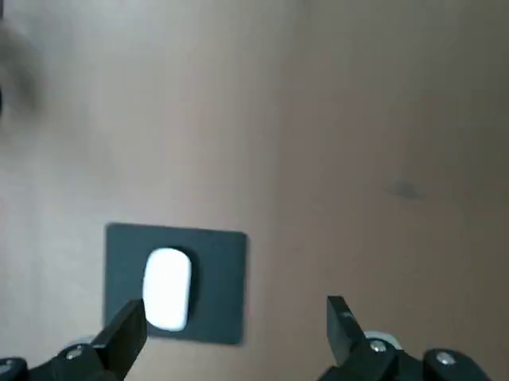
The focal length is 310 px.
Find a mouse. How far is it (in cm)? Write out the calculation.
Pixel: (169, 287)
Edge pixels: (162, 330), (169, 247)
Span in pixels = √((169 − 162)² + (330 − 247)²) = 83 px
Actual span ≈ 11.5 cm
Depth = focal length × actual span ÷ span in pixels = 310 × 11.5 ÷ 83 = 43.0 cm
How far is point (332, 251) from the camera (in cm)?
41.8
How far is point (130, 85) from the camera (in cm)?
43.1
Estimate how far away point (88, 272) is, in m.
0.446
